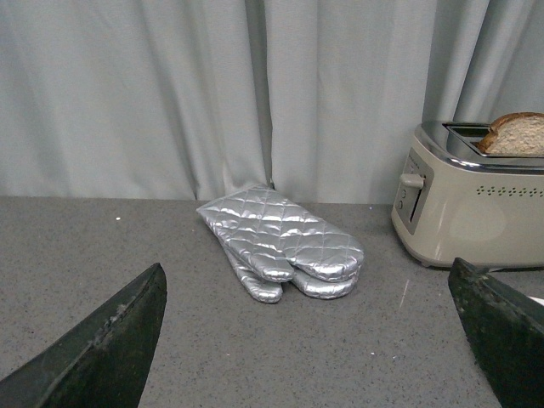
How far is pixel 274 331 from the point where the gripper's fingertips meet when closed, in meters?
0.347

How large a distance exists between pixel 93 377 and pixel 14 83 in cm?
67.7

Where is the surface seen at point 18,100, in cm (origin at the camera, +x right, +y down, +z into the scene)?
(-43.4, -18.6, 57.6)

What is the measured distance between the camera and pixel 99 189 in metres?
0.671

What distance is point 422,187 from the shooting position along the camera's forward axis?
484 mm

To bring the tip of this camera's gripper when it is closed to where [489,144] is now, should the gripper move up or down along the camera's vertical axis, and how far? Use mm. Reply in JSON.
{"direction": "up", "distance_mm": 106}

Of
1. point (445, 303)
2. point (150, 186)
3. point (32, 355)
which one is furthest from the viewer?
point (150, 186)

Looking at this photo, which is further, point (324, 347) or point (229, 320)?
point (229, 320)

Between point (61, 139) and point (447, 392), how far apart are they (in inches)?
27.66

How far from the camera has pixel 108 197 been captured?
0.678 m

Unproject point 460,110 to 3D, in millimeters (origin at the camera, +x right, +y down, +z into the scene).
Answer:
(331, -174, 591)

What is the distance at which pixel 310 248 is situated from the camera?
497mm

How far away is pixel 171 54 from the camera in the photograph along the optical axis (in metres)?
0.536

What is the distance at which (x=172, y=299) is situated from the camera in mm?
461

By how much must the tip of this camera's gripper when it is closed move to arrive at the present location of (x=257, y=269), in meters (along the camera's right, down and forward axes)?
(-0.029, 0.063, 0.354)

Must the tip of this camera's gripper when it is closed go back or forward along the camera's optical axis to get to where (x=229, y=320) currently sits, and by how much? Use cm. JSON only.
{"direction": "forward", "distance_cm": 33.1}

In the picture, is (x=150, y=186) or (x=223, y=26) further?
(x=150, y=186)

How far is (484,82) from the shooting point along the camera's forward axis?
560mm

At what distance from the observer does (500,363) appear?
0.261 ft

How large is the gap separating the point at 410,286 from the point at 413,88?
1.029 ft

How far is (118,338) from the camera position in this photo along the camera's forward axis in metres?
0.072

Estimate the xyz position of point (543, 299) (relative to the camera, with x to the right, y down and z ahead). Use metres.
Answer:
(0.383, 0.127, 0.473)

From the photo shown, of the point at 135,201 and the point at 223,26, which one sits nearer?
the point at 223,26

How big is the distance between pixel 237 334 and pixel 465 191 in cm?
34.4

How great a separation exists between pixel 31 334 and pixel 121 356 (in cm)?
43.7

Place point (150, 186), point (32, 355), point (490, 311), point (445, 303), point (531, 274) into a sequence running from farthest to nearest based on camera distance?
point (150, 186)
point (531, 274)
point (445, 303)
point (32, 355)
point (490, 311)

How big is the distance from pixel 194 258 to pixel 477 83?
547 mm
